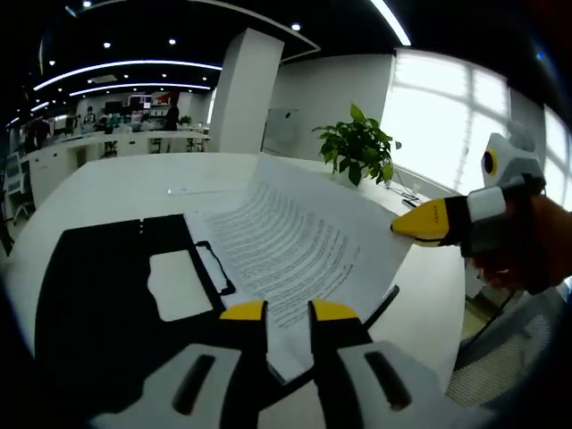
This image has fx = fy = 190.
viewer distance to the point at (415,175) ... 185 centimeters
distance from camera to the point at (197,207) ... 34 centimeters
the point at (431,126) depth from viewpoint ... 160 centimeters
